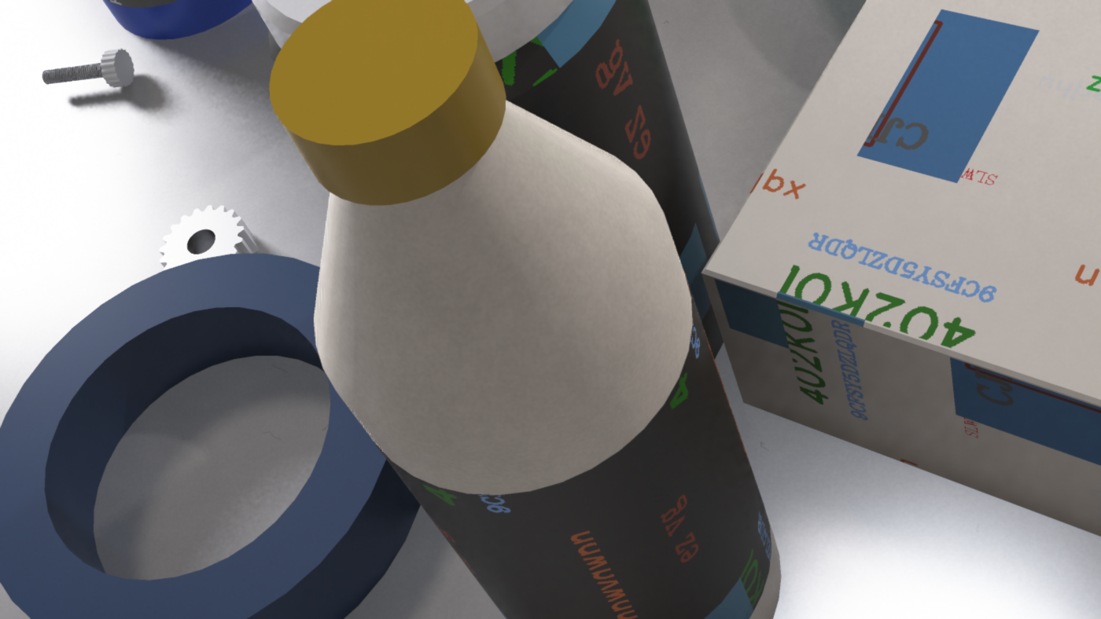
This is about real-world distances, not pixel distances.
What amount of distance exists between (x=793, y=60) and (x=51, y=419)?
220 millimetres

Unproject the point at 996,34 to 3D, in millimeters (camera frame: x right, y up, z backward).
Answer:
(98, 60, -329)

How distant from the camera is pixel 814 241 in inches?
12.27

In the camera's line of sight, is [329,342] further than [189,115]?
No

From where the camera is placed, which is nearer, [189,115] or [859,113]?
[859,113]

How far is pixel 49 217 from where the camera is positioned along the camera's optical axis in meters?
0.462

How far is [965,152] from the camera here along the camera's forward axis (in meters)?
0.314

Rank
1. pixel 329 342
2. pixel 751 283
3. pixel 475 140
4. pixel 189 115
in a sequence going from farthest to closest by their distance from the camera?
pixel 189 115
pixel 751 283
pixel 329 342
pixel 475 140

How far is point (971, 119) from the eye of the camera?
318 millimetres

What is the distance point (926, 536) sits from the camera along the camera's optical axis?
1.080 ft

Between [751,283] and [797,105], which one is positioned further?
[797,105]

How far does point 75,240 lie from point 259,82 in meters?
0.075

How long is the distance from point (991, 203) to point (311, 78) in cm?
15.8

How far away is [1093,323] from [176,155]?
0.285 m

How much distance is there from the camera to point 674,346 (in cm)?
24.1

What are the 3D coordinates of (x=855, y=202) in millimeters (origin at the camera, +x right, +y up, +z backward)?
(64, 22, -314)

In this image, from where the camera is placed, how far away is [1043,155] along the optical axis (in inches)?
12.14

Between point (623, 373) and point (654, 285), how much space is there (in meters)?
0.015

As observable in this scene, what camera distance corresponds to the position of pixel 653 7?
44.2cm

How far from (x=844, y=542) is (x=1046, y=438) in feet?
0.184

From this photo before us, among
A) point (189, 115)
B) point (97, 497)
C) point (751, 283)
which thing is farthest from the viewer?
point (189, 115)

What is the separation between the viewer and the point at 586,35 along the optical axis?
26.9cm

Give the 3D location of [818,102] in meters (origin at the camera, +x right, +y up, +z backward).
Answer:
(0.059, 0.046, -0.332)
